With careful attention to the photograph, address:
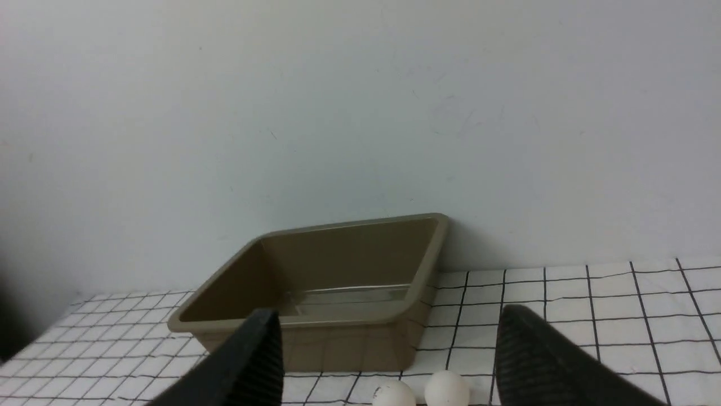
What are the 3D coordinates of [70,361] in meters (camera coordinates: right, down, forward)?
(-0.452, 0.225, 0.772)

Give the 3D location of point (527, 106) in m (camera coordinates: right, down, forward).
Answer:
(0.171, -0.116, 0.563)

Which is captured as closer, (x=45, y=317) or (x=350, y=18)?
(x=350, y=18)

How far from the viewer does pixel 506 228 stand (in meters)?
0.64

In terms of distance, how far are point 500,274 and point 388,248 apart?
149mm

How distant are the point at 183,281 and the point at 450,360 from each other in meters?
0.54

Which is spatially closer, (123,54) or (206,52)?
(206,52)

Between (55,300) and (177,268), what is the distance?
35.5 centimetres

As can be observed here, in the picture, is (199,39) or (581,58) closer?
(581,58)

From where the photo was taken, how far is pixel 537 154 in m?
0.58

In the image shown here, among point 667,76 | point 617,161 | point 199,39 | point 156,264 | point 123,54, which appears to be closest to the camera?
point 667,76

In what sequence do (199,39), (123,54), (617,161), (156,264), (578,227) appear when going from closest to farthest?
(617,161)
(578,227)
(199,39)
(123,54)
(156,264)

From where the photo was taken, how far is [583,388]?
3.16 inches

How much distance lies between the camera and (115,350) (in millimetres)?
764

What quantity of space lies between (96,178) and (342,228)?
0.44 metres

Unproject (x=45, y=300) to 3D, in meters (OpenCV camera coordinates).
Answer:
(-0.664, 0.180, 1.047)

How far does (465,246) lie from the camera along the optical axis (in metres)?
0.67

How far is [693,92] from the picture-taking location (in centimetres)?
50.4

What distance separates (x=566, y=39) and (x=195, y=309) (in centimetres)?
50.8

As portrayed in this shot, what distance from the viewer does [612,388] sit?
0.08m

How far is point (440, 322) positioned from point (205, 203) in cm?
41.2

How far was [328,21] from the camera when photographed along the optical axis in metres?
0.59

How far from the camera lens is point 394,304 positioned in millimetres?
652
